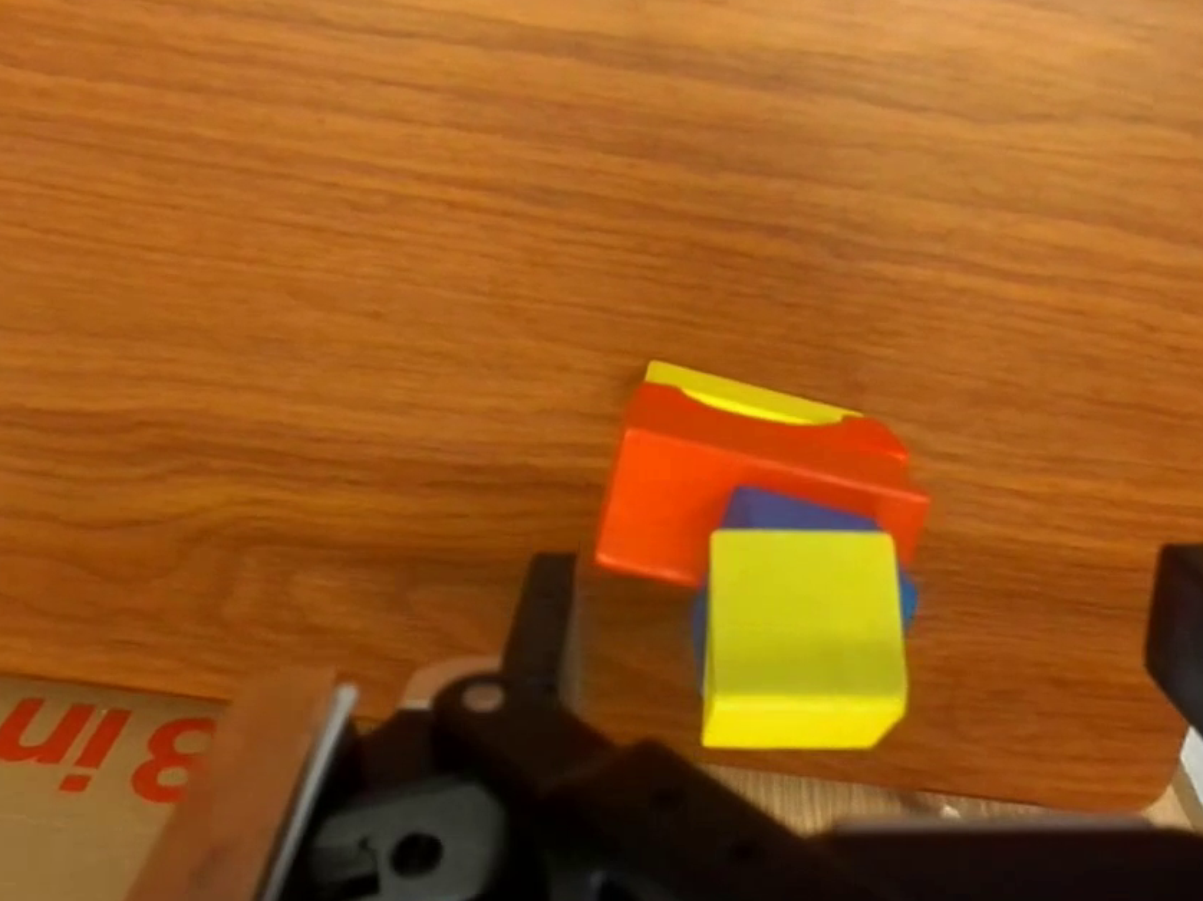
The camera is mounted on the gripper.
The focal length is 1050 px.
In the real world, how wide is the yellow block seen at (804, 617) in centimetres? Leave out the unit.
3.4
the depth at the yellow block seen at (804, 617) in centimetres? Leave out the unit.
18.6
